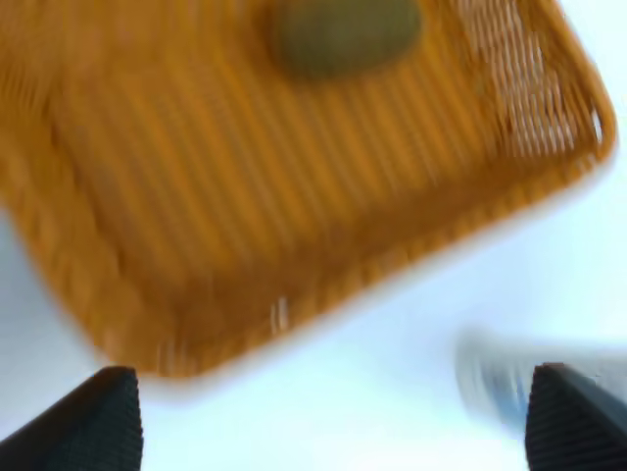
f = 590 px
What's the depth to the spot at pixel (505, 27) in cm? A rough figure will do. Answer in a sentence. The distance from the camera to the spot at pixel (505, 27) is 34 centimeters.
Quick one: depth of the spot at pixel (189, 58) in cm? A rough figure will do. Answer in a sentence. The spot at pixel (189, 58) is at a depth of 31 centimeters.
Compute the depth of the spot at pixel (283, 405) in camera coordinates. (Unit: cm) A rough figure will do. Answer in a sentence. The spot at pixel (283, 405) lies at roughly 31 centimeters from the camera.
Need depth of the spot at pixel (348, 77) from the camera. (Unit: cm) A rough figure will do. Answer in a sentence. The spot at pixel (348, 77) is at a depth of 34 centimeters.
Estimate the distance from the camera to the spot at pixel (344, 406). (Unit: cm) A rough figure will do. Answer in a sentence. Measured from the camera, the spot at pixel (344, 406) is 32 centimeters away.
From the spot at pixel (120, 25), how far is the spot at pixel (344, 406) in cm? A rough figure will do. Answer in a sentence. As the crow flies, the spot at pixel (120, 25) to the spot at pixel (344, 406) is 22 centimeters.
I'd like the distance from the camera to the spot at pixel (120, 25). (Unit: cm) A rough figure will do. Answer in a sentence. The distance from the camera to the spot at pixel (120, 25) comes out to 28 centimeters.
